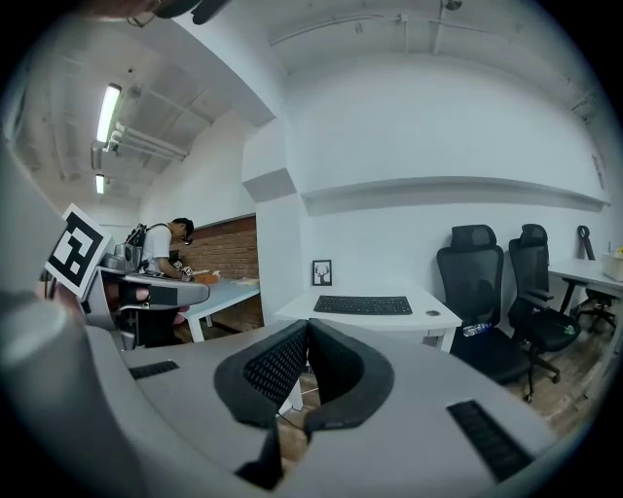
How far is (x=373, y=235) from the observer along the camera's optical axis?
1031 mm

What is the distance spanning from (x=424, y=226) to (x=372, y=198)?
43.4 cm

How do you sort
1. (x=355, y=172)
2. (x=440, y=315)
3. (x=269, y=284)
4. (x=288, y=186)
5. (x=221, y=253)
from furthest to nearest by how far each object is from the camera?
(x=221, y=253), (x=269, y=284), (x=288, y=186), (x=355, y=172), (x=440, y=315)

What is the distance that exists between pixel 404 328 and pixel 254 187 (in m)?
1.253

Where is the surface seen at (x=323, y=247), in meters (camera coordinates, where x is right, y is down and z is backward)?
(0.099, 0.010, -1.167)

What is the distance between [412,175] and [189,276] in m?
2.151

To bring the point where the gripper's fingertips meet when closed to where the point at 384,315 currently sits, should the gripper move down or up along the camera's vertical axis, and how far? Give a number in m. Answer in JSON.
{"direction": "down", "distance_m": 0.237}

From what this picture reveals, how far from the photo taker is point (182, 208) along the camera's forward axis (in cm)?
179.8

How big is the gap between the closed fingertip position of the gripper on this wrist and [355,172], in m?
1.028

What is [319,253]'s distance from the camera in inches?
46.43

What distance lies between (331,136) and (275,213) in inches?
29.02

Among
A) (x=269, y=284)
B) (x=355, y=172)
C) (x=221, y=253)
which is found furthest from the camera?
(x=221, y=253)

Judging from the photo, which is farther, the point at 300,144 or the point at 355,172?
the point at 300,144

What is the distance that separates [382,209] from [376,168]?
0.297 m

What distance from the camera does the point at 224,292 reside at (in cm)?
109.4

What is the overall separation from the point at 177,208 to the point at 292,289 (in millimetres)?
2386

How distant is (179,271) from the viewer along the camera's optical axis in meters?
1.210

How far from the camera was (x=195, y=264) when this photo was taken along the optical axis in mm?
1860

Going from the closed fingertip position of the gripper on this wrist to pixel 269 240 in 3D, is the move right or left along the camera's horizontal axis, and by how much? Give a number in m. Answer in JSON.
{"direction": "left", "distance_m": 0.324}

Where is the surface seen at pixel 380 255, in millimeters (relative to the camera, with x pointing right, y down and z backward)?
(503, 66, -1014)

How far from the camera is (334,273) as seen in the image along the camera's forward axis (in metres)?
1.135

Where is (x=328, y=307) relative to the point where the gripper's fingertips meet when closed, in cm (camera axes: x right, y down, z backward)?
(8.8, 23.5, -54.8)

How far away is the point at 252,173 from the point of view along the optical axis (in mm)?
1000

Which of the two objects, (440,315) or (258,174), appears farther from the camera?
(258,174)

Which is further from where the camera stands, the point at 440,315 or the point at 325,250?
the point at 325,250

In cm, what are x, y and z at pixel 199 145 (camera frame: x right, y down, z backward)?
(-178.3, -160.8, -172.4)

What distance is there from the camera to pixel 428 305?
0.560 metres
